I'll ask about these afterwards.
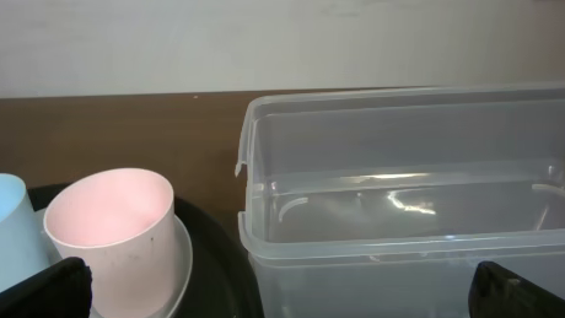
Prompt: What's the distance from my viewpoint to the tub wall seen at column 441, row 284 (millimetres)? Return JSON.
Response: {"value_mm": 211}

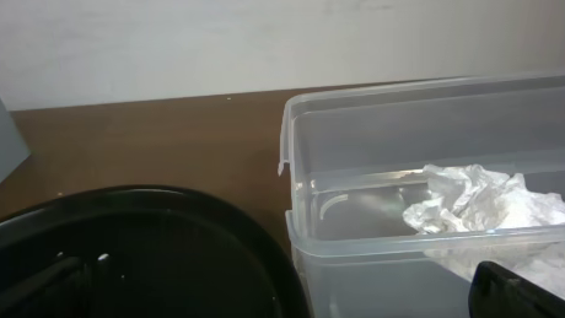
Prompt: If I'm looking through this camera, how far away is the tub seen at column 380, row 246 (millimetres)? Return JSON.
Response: {"value_mm": 192}

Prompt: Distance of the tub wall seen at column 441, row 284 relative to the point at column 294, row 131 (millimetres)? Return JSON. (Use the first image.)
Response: {"value_mm": 191}

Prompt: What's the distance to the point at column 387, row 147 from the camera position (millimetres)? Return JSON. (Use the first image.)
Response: {"value_mm": 388}

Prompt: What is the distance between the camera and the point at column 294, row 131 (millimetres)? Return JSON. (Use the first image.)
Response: {"value_mm": 363}

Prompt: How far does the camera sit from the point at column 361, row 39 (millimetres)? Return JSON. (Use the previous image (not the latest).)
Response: {"value_mm": 585}

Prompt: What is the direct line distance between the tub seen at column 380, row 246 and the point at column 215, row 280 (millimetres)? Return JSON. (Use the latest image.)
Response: {"value_mm": 167}

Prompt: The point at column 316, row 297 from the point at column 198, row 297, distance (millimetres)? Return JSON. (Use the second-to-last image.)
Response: {"value_mm": 116}

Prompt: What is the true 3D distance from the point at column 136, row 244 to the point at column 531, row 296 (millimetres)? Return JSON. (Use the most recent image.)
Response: {"value_mm": 337}

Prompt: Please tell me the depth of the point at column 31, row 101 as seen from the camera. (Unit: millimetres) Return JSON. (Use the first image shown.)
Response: {"value_mm": 631}

